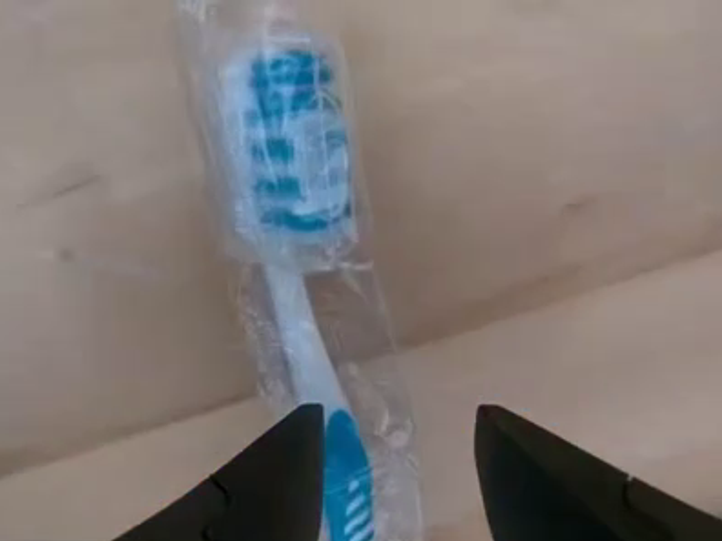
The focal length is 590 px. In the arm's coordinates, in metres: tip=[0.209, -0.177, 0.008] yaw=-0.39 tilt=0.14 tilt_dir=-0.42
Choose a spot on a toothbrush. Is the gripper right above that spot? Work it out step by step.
Toothbrush: pixel (285, 155)
Where the gripper would land: (384, 390)
Gap right in the image ~ -0.019 m
Gap up in the image ~ 0.049 m
Image right, in the arm's axes = (cos(yaw), sin(yaw)) = (cos(-0.39), sin(-0.39)) = (0.925, -0.380)
Image up, in the arm's axes = (-sin(yaw), cos(yaw)) = (0.380, 0.925)
Move = gap right * image right + gap up * image up = -0.019 * (0.925, -0.380) + 0.049 * (0.380, 0.925) = (0.001, 0.053) m
Goal = tip + move = (0.209, -0.177) + (0.001, 0.053) = (0.210, -0.124) m
Length of the move = sqrt(0.001**2 + 0.053**2) = 0.053 m
Lined up (within 0.02 m)? 0.053 >= 0.02, so no
